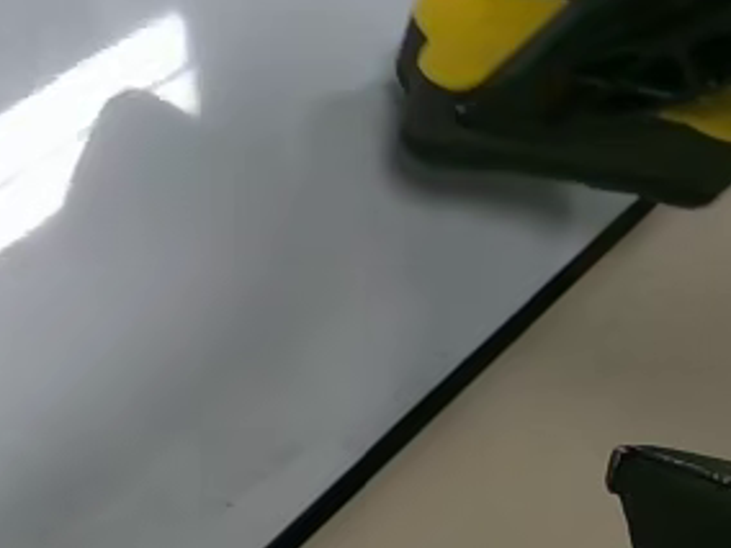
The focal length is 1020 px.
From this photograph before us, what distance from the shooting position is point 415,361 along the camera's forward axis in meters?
0.192

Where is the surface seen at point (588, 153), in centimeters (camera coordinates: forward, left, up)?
(18.5, -3.7, 2.0)

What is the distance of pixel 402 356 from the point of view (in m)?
0.190

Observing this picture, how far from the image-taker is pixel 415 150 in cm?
18.1

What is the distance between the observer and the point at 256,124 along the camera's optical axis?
0.616 feet

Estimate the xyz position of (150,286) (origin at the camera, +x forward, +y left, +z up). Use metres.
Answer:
(0.167, 0.036, -0.002)

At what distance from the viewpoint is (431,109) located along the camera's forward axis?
0.182 m

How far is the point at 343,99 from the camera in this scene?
0.653 feet

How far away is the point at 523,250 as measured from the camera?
0.212 m

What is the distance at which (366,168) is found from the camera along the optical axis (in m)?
0.197

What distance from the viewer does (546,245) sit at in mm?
215

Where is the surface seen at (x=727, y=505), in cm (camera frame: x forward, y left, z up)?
(8.8, -3.0, -1.9)
